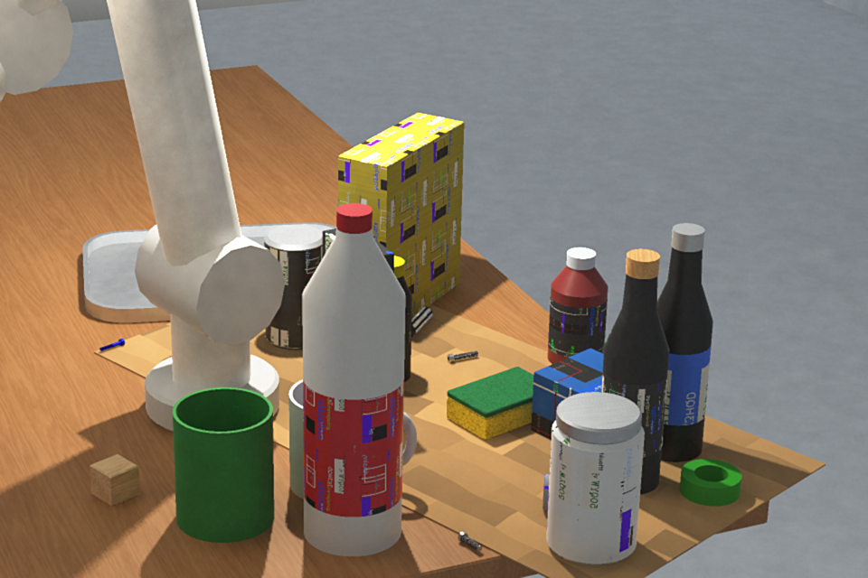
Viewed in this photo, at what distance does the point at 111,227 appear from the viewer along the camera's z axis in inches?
95.32

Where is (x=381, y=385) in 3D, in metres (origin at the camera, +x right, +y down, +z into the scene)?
(-0.045, 0.082, 1.668)

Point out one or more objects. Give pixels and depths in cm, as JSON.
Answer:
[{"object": "bottle", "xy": [640, 358], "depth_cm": 177.8}]

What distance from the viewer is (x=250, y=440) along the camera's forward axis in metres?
1.713

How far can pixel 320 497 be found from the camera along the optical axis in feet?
5.622

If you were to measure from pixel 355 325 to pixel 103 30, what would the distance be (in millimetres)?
4882

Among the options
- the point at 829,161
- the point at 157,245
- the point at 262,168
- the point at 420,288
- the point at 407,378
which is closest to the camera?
the point at 157,245

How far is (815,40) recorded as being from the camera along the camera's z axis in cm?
640.9

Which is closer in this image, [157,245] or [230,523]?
[230,523]

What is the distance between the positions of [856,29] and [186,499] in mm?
5174

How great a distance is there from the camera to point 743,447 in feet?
6.317

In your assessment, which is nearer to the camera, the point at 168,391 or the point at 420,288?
the point at 168,391

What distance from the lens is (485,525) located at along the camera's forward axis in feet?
5.834

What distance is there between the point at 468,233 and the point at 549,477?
9.919 ft

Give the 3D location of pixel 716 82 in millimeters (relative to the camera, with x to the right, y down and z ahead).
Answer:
(859, -628, 5965)

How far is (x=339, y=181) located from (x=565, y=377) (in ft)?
1.173

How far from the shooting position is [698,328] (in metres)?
1.842

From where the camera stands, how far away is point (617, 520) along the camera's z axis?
169.7cm
